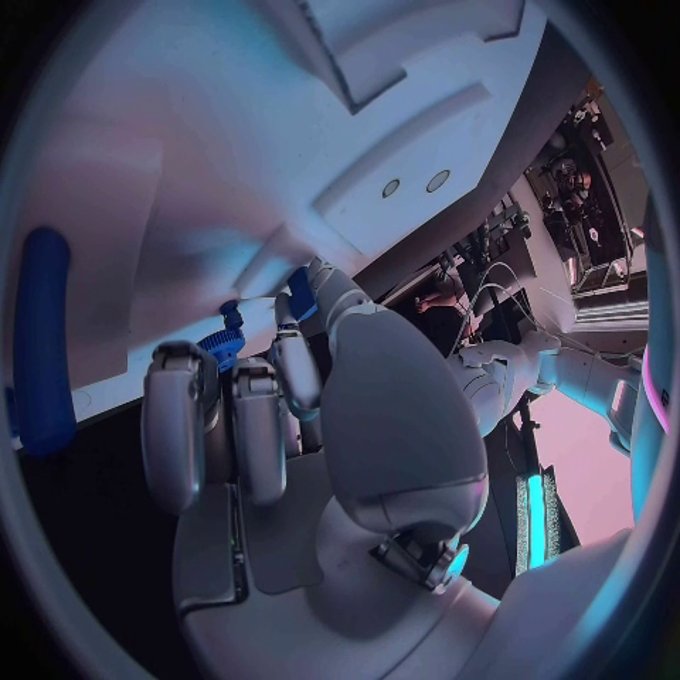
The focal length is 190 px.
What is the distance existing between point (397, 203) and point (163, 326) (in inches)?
6.75

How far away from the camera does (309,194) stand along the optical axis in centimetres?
8.5

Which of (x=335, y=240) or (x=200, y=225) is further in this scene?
(x=335, y=240)

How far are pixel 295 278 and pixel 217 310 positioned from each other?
6.2 cm

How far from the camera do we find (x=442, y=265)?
4.182ft

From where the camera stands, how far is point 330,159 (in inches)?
2.79

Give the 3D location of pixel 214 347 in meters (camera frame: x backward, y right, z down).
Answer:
(-0.148, -0.105, 0.006)

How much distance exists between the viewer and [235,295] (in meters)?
0.124

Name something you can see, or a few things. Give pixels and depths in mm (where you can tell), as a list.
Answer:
- long blue peg (44,342)
- small blue gear (220,344): 152 mm

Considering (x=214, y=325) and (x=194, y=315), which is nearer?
(x=194, y=315)

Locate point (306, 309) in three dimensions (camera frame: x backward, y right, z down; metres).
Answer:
(-0.128, -0.019, -0.016)

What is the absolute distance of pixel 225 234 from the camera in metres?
0.074

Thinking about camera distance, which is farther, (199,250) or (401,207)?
(401,207)

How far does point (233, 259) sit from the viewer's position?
0.304ft

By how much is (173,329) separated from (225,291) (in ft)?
0.146

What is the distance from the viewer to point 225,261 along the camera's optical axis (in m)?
0.089

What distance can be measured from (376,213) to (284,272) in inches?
2.80

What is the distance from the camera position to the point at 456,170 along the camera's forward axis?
11.1 cm
